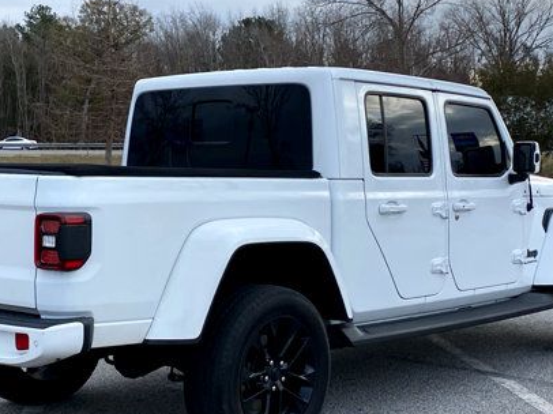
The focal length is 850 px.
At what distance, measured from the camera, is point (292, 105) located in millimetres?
4850

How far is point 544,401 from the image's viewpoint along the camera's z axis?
5.26 metres

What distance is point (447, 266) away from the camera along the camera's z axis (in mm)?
5217

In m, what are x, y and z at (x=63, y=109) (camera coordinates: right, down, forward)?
(-5.05, -2.31, 19.89)

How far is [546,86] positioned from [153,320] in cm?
2620

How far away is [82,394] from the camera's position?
5487 mm

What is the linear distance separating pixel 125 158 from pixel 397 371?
8.05 ft

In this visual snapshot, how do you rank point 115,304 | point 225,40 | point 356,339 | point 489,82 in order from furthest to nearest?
point 225,40
point 489,82
point 356,339
point 115,304

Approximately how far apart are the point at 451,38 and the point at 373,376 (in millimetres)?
25130

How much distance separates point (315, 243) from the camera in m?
4.31

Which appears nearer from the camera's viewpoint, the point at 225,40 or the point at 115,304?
the point at 115,304

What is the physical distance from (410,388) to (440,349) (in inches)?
50.0

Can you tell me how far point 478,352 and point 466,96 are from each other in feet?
6.94

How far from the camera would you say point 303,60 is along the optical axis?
2748 centimetres

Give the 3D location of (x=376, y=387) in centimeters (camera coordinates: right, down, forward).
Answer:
(67, 121, 566)

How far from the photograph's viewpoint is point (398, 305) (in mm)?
4898

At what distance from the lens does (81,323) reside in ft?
11.2

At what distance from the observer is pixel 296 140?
15.8ft

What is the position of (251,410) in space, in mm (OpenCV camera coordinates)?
(-126, 1016, 4198)

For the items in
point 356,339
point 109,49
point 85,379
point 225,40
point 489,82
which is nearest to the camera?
point 356,339

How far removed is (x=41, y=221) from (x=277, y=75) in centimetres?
196

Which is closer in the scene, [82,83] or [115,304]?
[115,304]
